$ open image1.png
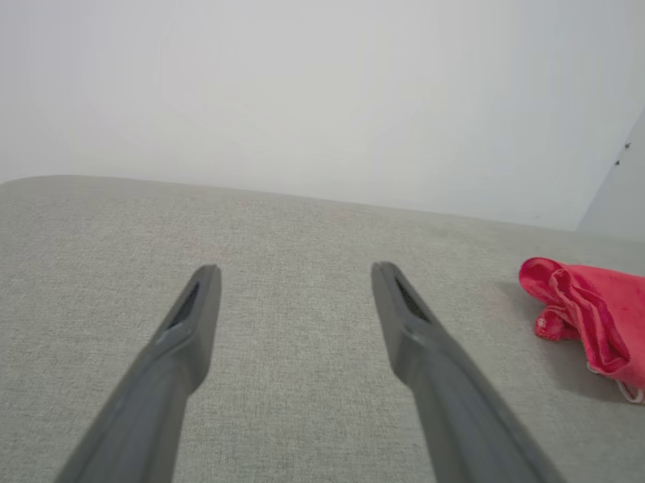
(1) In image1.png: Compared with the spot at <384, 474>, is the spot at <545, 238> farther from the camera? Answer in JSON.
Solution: {"result": true}
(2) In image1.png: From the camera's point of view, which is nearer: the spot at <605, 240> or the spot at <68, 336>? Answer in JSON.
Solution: {"result": "spot at <68, 336>"}
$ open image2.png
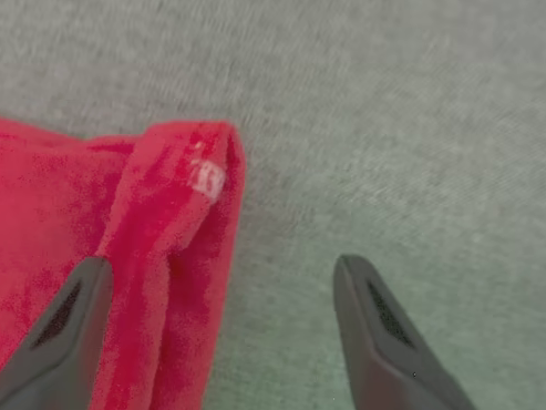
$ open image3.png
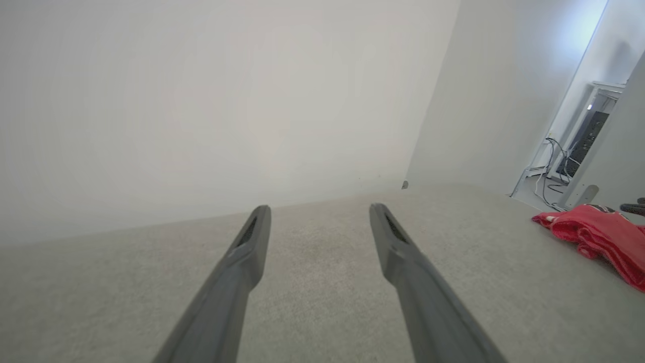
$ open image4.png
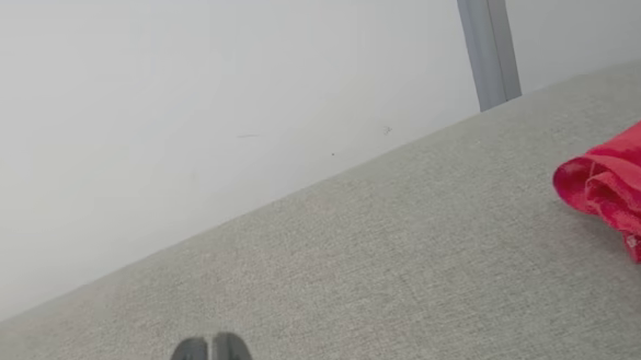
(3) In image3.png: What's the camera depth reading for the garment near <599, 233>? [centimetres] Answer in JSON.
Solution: {"result_cm": 32.4}
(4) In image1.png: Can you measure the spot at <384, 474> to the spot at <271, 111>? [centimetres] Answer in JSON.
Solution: {"result_cm": 54.7}
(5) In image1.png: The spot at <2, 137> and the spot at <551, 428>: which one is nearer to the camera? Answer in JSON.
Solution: {"result": "spot at <551, 428>"}
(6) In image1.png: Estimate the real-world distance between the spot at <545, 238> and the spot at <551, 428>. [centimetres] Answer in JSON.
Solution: {"result_cm": 33.2}
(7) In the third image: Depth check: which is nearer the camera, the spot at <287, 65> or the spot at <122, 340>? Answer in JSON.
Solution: {"result": "spot at <122, 340>"}
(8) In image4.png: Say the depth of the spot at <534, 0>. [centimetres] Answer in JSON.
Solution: {"result_cm": 64.3}
